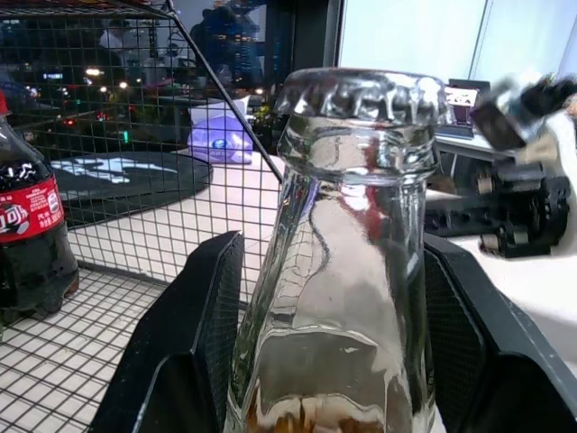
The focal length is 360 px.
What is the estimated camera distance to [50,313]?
0.256 m

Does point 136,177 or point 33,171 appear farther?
point 136,177

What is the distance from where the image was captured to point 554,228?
203mm

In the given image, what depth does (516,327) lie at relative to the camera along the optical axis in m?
0.062

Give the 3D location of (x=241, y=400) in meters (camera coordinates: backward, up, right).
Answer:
(-0.082, -0.043, -0.011)

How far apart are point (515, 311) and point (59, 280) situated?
0.277 meters

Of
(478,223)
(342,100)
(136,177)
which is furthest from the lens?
(136,177)

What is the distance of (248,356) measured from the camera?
0.080 m

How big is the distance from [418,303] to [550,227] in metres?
0.179

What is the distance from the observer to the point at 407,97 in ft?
0.228

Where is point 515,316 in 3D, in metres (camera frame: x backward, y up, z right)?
(-0.063, -0.018, 0.041)

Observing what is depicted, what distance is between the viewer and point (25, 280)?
235 mm

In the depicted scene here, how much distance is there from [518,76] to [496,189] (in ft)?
0.227

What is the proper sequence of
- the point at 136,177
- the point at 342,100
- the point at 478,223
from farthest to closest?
1. the point at 136,177
2. the point at 478,223
3. the point at 342,100

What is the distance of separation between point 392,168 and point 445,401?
0.164ft

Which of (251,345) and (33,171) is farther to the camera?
(33,171)

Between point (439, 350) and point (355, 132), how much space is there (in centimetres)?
4.9

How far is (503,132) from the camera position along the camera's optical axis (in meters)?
0.214

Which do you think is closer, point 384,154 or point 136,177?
point 384,154

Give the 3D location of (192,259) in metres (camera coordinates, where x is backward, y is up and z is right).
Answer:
(-0.082, -0.010, -0.022)

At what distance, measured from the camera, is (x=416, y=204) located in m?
0.077

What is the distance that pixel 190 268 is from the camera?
7.9 centimetres

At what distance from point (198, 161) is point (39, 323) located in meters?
0.405
